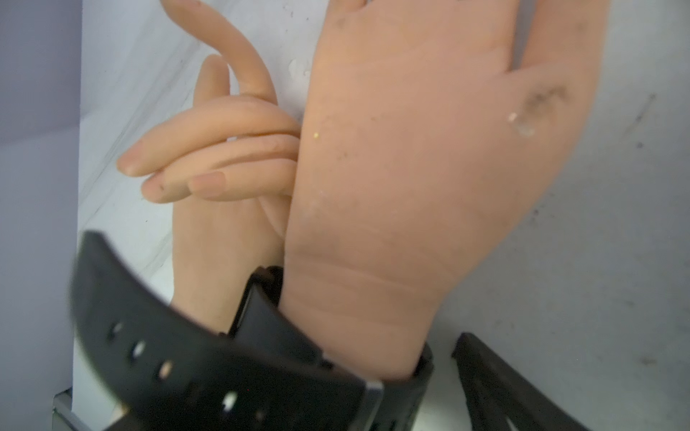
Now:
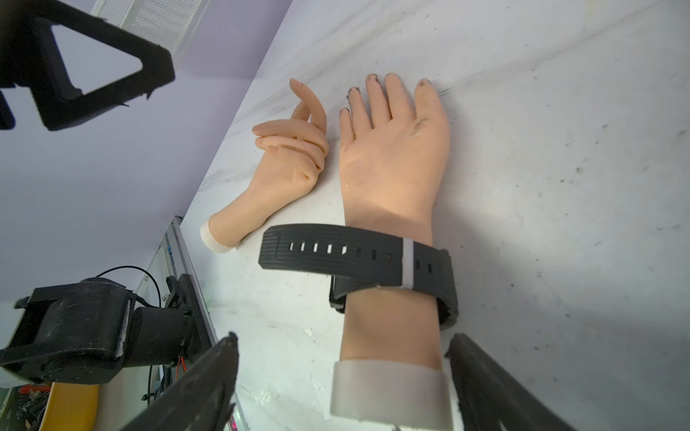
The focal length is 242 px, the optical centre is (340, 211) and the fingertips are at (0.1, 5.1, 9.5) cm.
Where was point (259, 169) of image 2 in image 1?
[180, 243]
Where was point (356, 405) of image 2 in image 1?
out of view
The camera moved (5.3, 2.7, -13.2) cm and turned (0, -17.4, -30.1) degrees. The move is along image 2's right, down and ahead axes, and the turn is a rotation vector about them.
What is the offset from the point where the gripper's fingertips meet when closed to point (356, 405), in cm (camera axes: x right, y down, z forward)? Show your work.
In image 1: out of view, so can't triangulate
Estimated depth ~ 9.1 cm
Right of the camera ~ 0.6 cm
Down from the camera ~ 6.8 cm
Offset = (right, down, depth) - fingertips = (0.6, 6.8, 9.1) - (0.1, 5.1, 9.5) = (0.5, 1.7, -0.4) cm
Between the fingers? maybe
